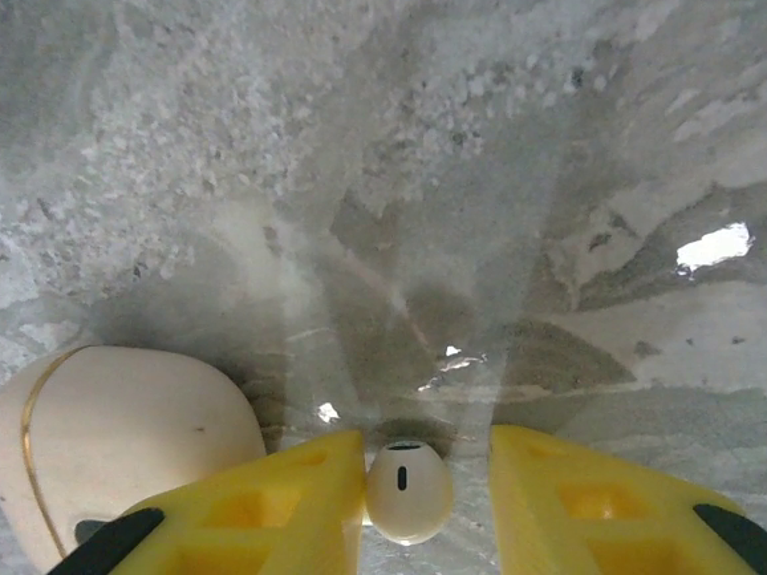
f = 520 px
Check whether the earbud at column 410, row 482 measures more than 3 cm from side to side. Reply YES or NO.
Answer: NO
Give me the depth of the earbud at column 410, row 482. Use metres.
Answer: Looks like 0.09 m.
